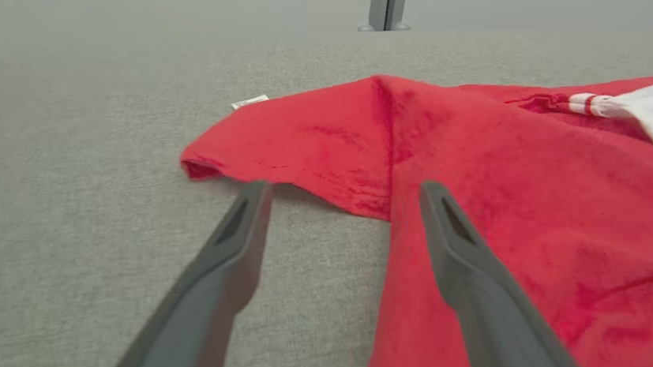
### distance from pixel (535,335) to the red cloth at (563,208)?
151 millimetres

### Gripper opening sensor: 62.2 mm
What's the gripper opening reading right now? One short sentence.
The gripper opening reads 62.2 mm.

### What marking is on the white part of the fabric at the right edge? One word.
stripe

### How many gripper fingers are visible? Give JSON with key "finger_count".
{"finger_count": 2}

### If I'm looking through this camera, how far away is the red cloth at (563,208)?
186 millimetres

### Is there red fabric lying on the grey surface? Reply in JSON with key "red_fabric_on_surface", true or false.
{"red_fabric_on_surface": true}

